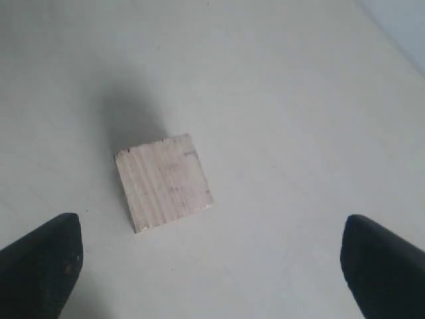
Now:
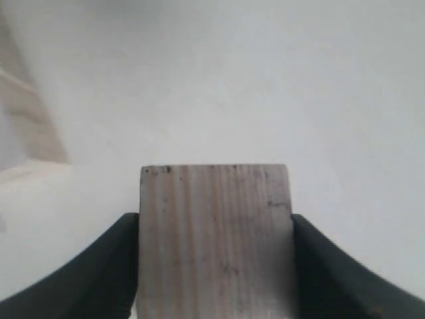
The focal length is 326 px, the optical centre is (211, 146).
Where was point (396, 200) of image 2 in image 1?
[307, 202]
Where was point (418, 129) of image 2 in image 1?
[312, 136]
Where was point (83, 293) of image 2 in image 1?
on the gripper
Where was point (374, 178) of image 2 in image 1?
[284, 185]
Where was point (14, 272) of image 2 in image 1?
out of view
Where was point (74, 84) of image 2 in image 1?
out of view
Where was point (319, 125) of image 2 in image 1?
[227, 144]
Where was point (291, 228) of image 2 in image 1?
on the gripper
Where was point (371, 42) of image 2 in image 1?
[259, 65]
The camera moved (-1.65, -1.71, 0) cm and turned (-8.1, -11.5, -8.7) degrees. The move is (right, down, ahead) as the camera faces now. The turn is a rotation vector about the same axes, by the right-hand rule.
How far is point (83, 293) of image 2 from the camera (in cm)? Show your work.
Match in image 1: it moves with the camera, so can't triangulate
Depth by eye ≈ 7.0 cm
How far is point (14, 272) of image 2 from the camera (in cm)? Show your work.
Match in image 1: out of view, so can't triangulate
Depth by eye ≈ 24.1 cm
